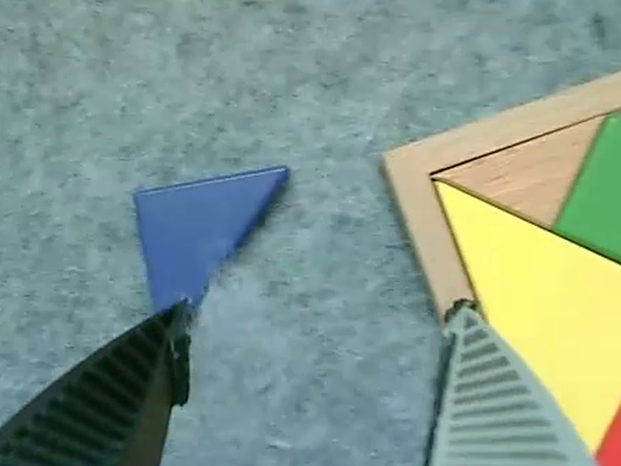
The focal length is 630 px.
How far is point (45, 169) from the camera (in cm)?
20.3
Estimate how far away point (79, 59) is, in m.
0.201
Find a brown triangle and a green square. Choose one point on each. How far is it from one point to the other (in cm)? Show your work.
Brown triangle: at (526, 178), depth ~ 17.3 cm
Green square: at (614, 214), depth ~ 16.9 cm
Gap across the image ~ 2.3 cm
Depth gap = 17.3 - 16.9 = 0.4 cm
Straight-line distance = sqrt(gap across the image**2 + depth gap**2) = sqrt(2.3**2 + 0.4**2) = 2.3 cm
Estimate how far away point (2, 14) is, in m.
0.205
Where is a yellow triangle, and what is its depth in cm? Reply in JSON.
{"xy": [579, 316], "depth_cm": 17.1}
